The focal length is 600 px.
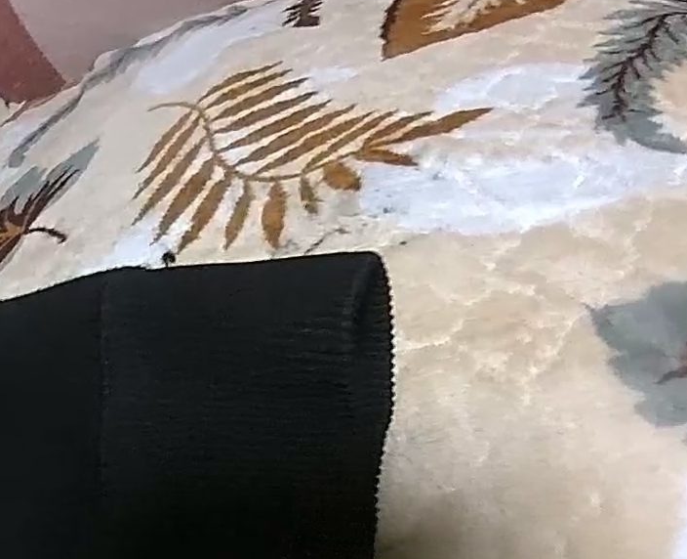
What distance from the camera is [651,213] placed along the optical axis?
0.174 meters

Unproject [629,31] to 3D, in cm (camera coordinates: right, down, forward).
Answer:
(14.4, -12.8, 25.4)

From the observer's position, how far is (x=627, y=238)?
16.9 cm

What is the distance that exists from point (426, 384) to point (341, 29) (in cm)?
25.2

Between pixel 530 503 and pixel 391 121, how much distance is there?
0.165m

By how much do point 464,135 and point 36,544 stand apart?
0.197 m

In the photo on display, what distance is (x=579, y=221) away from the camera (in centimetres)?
17.9

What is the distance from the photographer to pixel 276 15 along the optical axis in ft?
1.289

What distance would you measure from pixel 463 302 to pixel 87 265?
16.1cm

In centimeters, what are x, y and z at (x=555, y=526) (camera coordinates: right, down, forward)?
(4.8, 4.9, 11.8)

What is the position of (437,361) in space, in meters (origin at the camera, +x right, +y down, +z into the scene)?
(0.025, 0.020, 0.156)

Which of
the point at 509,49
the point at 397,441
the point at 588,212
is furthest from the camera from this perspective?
the point at 509,49

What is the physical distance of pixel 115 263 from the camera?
23.5 cm

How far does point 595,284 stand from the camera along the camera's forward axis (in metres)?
0.161

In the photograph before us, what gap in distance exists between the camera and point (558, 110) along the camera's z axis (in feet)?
0.731

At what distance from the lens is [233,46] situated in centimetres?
36.7

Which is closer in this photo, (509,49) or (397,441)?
(397,441)

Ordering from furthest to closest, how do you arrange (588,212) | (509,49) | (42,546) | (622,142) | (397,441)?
(509,49), (622,142), (588,212), (397,441), (42,546)

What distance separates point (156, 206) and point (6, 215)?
13.3 cm

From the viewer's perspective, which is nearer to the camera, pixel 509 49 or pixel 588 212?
pixel 588 212

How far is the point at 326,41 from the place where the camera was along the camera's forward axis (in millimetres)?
327

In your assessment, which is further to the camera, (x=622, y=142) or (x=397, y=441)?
(x=622, y=142)

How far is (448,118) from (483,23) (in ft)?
0.325
